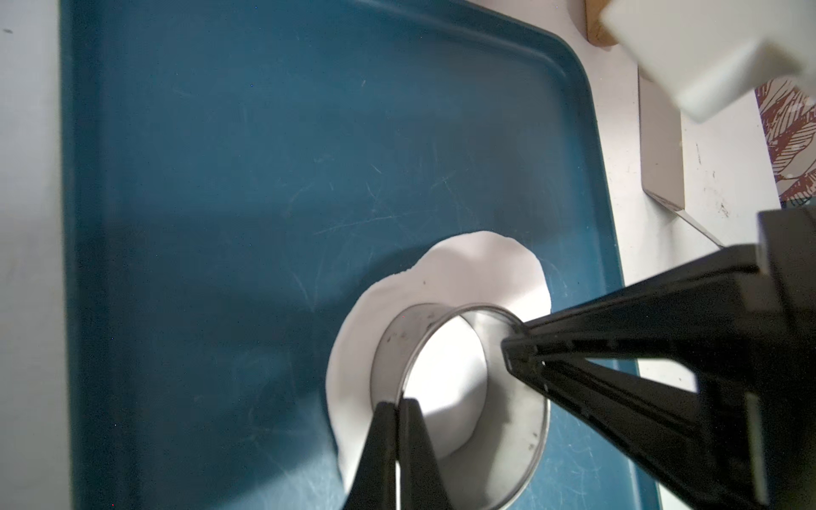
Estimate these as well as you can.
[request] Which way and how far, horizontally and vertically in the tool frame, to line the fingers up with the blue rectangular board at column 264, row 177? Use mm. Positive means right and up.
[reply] (-53, 61)
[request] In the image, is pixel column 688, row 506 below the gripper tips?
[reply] yes
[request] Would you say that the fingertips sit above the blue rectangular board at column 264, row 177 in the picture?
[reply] no
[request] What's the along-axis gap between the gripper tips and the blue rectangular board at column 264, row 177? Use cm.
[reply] 4.8
